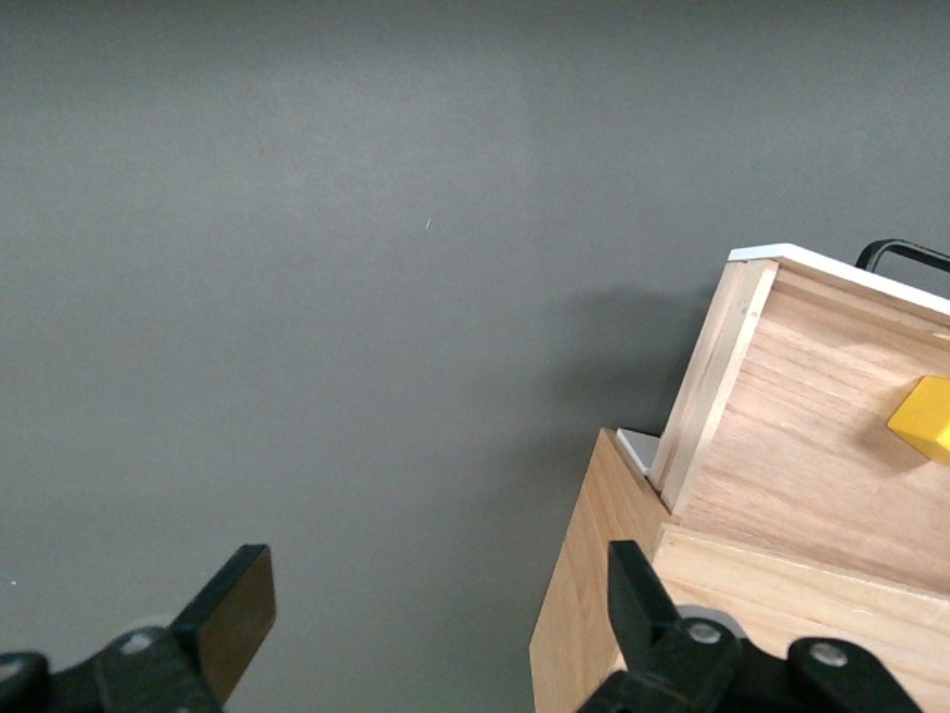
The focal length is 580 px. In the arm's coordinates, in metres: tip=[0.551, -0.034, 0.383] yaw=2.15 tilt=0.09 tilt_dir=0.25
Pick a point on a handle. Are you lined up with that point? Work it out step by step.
Handle: pixel (906, 248)
Spot straight below the gripper: (481, 355)
Gap right in the image ≈ 0.297 m
Gap up in the image ≈ 0.092 m
Image right, in the arm's axes = (cos(yaw), sin(yaw)) = (cos(2.15), sin(2.15)) = (-0.547, 0.837)
Image up, in the arm's axes = (-sin(yaw), cos(yaw)) = (-0.837, -0.547)
Move = gap right × image right + gap up × image up = 0.297 × (-0.547, 0.837) + 0.092 × (-0.837, -0.547) = (-0.239, 0.198) m
Target = tip + move = (0.551, -0.034) + (-0.239, 0.198) = (0.312, 0.164) m
Distance to move = √((-0.239)² + 0.198²) = 0.310 m
Lined up (within 0.02 m)? 0.310 ≥ 0.02, so no
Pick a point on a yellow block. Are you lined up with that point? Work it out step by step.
Yellow block: pixel (922, 419)
Spot straight below the gripper: (481, 355)
Gap right in the image ≈ 0.319 m
Gap up in the image ≈ -0.028 m
Image right, in the arm's axes = (cos(yaw), sin(yaw)) = (cos(2.15), sin(2.15)) = (-0.547, 0.837)
Image up, in the arm's axes = (-sin(yaw), cos(yaw)) = (-0.837, -0.547)
Move = gap right × image right + gap up × image up = 0.319 × (-0.547, 0.837) + (-0.028) × (-0.837, -0.547) = (-0.151, 0.282) m
Target = tip + move = (0.551, -0.034) + (-0.151, 0.282) = (0.400, 0.248) m
Distance to move = √((-0.151)² + 0.282²) = 0.320 m
Lined up (within 0.02 m)? 0.320 ≥ 0.02, so no
